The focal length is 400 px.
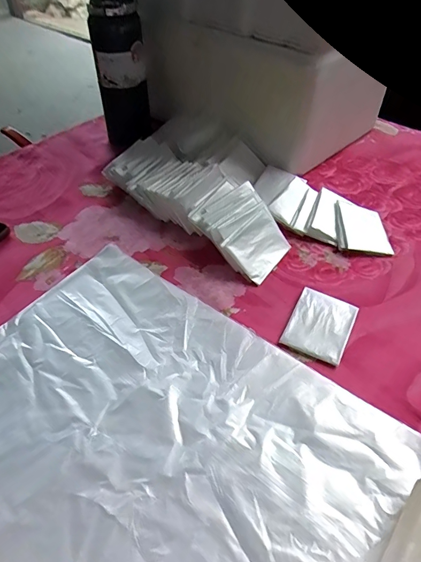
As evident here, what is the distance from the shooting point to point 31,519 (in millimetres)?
294

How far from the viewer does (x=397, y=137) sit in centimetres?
69.7

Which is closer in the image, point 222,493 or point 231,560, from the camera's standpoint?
point 231,560

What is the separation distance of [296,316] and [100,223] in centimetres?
28.7

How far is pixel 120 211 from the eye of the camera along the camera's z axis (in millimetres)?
555

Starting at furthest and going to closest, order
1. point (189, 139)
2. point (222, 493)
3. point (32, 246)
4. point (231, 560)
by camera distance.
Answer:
point (189, 139)
point (32, 246)
point (222, 493)
point (231, 560)

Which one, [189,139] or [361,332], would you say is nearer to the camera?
[361,332]

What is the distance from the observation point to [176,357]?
39.4 cm

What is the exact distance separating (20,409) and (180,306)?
7.20 inches

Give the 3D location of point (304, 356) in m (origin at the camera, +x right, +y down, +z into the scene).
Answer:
(0.097, 0.078, 0.403)

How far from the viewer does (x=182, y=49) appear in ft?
1.99

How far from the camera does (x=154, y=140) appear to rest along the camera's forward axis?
602mm

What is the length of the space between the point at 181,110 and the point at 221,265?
11.74 inches

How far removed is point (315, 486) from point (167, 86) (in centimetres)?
60.5

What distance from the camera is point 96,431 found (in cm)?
34.1

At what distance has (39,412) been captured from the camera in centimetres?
35.5

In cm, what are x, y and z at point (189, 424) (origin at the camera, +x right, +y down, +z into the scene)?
(-1.9, 12.6, 34.6)

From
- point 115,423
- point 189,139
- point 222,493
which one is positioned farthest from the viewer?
point 189,139

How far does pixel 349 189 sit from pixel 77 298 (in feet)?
1.37

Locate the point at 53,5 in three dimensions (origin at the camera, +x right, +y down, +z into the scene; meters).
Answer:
(-0.842, -1.470, 2.172)

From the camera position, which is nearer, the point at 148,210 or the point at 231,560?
the point at 231,560

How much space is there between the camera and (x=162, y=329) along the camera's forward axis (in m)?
0.42

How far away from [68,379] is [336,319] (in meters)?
0.28
